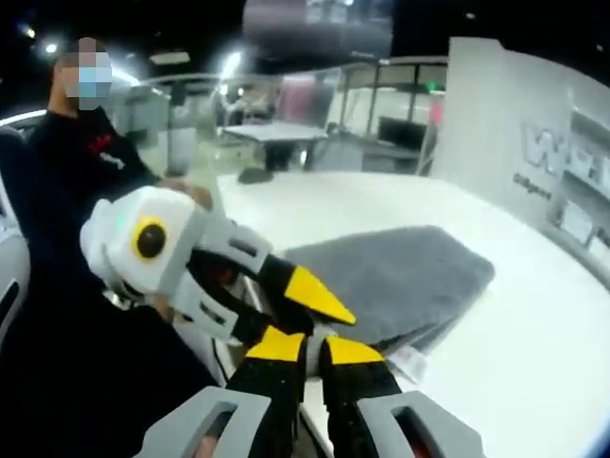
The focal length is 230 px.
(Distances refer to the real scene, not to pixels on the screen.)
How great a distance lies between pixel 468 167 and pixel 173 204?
306.5cm

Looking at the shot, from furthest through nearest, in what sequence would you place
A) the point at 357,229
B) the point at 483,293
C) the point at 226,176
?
1. the point at 226,176
2. the point at 357,229
3. the point at 483,293

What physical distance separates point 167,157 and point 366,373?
3.886 m

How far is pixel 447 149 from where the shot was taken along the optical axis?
2.379 m

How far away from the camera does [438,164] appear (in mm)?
2541

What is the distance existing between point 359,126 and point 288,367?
490.3 centimetres

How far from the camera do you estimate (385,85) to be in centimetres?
352.3

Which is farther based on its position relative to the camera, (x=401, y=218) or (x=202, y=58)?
(x=202, y=58)

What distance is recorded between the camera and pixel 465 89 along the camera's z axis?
1.892 m

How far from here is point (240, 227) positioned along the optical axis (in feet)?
0.532

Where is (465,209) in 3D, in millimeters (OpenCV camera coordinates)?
(576, -71, 664)

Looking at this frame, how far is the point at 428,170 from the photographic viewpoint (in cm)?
268.5

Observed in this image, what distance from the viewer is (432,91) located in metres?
2.764

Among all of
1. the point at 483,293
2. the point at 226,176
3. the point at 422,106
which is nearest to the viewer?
the point at 483,293

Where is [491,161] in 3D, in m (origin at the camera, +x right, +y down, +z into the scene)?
(2.221, -0.816, 1.939)

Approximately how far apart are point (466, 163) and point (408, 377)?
297.8 centimetres

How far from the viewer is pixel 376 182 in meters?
0.772

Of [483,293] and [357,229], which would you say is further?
[357,229]

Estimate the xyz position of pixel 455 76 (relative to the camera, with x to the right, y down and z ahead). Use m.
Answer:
(1.926, -1.975, 1.918)

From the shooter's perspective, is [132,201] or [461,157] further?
[461,157]

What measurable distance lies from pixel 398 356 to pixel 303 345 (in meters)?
0.133

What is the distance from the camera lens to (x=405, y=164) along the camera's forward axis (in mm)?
2612

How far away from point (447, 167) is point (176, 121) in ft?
15.131
